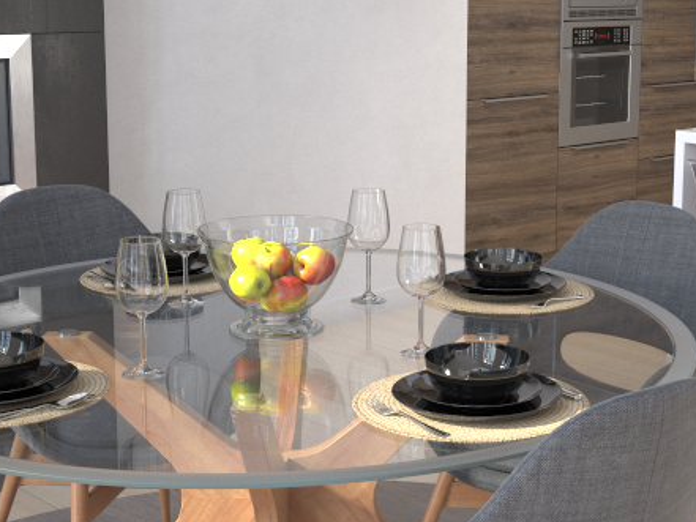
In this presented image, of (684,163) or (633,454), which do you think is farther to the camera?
(684,163)

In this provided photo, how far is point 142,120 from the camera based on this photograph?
4.87 metres

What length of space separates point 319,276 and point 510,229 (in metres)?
3.80

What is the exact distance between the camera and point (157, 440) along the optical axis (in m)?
1.99

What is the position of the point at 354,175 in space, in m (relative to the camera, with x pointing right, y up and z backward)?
(0.03, 0.34, -5.53)

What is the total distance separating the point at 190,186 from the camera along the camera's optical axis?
5.04 meters

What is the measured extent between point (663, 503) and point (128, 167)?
3.28 meters

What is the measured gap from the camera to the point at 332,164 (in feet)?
17.9

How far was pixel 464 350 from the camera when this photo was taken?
2185 mm

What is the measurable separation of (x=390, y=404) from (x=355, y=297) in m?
0.67

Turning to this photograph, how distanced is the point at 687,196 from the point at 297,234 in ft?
8.64

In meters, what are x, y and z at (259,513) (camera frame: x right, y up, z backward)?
(-0.15, -0.43, -2.44)

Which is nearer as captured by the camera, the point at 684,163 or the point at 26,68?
the point at 26,68

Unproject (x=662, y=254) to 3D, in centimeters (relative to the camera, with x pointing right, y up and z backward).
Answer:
(71, 1, -310)

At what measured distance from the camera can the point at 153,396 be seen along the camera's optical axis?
2.19 metres

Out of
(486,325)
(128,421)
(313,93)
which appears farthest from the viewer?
(313,93)

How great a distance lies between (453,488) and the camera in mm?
3092

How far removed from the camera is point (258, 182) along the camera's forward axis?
5.23 metres

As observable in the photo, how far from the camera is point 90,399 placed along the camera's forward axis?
7.13ft

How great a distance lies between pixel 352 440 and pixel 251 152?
3.30 m

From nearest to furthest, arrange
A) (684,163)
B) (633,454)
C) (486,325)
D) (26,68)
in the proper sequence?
(633,454) < (486,325) < (26,68) < (684,163)

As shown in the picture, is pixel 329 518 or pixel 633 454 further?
pixel 329 518

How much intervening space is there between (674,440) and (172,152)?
3.37 meters
